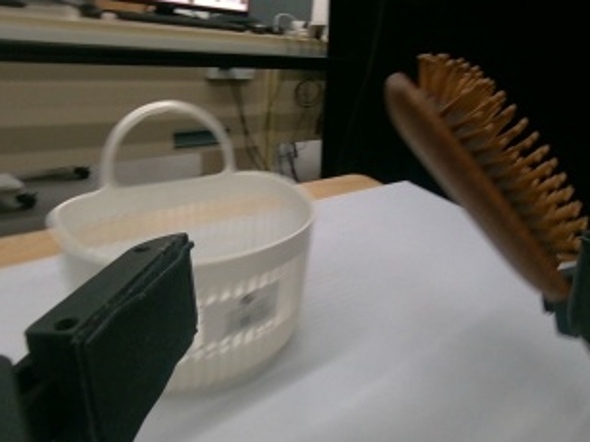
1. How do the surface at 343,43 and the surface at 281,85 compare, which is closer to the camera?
the surface at 343,43
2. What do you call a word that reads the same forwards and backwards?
A palindrome
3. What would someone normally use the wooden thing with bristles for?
It is normally used for brushing and detangling hair.
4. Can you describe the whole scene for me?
A white plastic basket with a raised handle stands on a table covered with a white sheet, and a wooden hairbrush is held up on the right. Dark gripper parts show at the edges of the view. Behind the table there is a blurry desk with equipment on it and cables hanging below.
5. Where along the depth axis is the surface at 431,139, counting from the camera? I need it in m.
0.17 m
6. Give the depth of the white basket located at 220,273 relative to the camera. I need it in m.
0.23 m
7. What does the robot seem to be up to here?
Moving a hairbrush, perhaps into a basket
